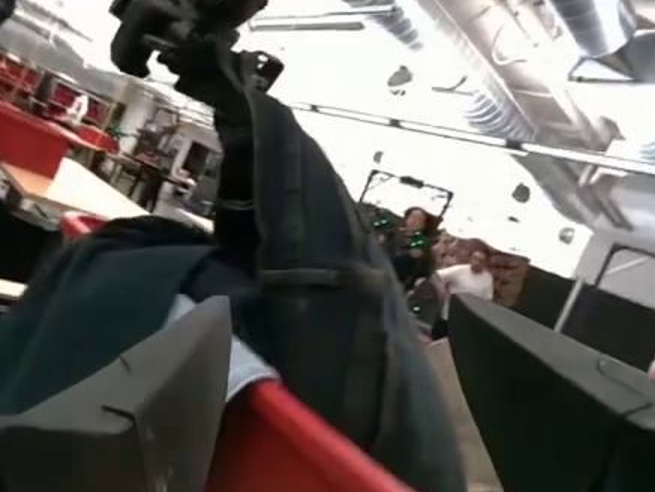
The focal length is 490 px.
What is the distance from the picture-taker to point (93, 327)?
1.127ft

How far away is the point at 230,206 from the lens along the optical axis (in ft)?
1.437

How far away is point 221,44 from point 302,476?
34.5 centimetres

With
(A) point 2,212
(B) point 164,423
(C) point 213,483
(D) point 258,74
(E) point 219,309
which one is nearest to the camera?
(B) point 164,423

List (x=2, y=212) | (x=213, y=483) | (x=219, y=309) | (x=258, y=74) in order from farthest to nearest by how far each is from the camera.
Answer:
(x=2, y=212) > (x=258, y=74) > (x=213, y=483) > (x=219, y=309)

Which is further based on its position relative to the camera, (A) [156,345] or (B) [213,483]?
(B) [213,483]

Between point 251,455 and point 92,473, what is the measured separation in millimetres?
294

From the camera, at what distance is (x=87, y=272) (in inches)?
14.55

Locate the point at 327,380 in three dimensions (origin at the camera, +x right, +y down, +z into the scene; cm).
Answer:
(-0.1, 9.3, 34.2)

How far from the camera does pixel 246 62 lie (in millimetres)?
438

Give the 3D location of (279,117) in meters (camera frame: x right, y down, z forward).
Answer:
(-0.042, -0.111, 0.420)

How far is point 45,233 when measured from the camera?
2439mm

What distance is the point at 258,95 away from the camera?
0.431 meters

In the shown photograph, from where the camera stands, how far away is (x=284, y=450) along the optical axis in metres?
0.301

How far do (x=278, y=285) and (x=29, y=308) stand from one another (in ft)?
0.680

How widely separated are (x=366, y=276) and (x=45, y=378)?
0.242 m

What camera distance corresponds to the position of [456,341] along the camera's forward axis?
0.104 metres

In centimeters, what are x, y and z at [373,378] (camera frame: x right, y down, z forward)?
(3.2, 9.3, 34.7)

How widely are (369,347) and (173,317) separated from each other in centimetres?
14.6

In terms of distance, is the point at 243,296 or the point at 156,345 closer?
the point at 156,345

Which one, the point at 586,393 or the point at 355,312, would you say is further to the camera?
the point at 355,312

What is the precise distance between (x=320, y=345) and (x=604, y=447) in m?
0.294

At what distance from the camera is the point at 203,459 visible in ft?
0.279
